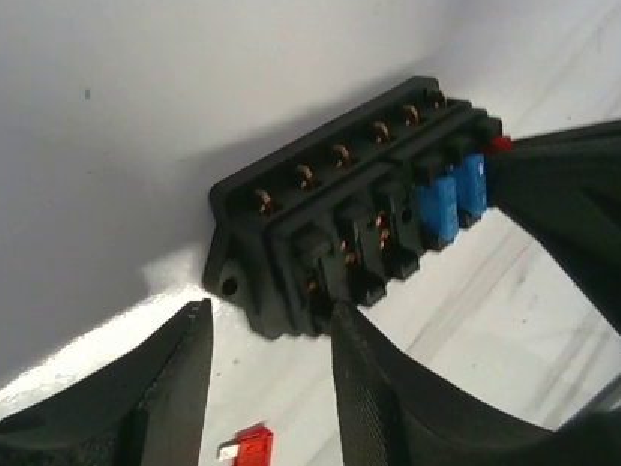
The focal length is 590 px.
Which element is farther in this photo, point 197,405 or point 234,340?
point 234,340

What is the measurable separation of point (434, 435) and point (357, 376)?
3.5cm

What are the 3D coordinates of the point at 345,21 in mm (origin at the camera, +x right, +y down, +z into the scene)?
(11, -64, 179)

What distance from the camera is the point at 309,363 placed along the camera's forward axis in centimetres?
20.5

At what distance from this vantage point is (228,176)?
0.163 meters

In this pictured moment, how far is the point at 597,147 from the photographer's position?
0.512ft

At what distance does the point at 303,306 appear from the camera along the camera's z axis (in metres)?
0.159

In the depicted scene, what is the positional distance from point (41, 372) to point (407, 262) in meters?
0.102

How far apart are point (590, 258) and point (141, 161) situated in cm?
11.7

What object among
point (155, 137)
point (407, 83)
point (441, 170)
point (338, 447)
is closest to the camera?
point (155, 137)

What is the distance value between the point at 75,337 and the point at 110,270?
0.062 ft

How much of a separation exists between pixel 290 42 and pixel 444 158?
0.057m

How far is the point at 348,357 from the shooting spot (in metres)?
0.112

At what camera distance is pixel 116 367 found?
0.095 m

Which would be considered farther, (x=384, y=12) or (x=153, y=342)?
(x=384, y=12)

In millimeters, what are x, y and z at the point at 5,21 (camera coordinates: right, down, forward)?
(-63, -43, 116)

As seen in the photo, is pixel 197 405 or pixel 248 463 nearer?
pixel 197 405

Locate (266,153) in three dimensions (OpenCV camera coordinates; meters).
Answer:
(-0.013, -0.023, 0.170)

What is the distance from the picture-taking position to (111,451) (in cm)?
6.3

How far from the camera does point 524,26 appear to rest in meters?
0.246

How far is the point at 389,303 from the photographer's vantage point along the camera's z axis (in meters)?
0.228

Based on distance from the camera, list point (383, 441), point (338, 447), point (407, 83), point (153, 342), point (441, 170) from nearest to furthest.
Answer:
point (383, 441)
point (153, 342)
point (441, 170)
point (407, 83)
point (338, 447)

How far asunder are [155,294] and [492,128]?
114 millimetres
